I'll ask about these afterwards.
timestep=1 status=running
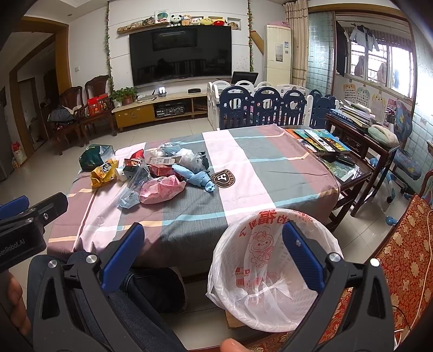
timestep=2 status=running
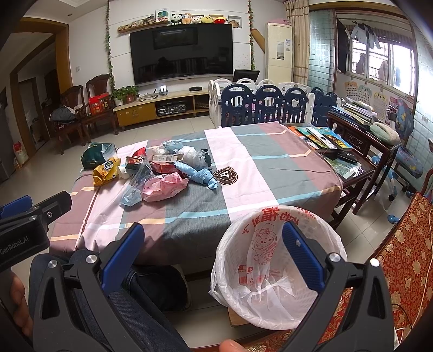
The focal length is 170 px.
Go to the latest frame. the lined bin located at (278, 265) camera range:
40 centimeters.
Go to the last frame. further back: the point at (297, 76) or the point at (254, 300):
The point at (297, 76).
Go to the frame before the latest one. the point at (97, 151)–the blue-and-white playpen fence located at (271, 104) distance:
174 centimeters.
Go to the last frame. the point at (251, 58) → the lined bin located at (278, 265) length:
314 centimeters.
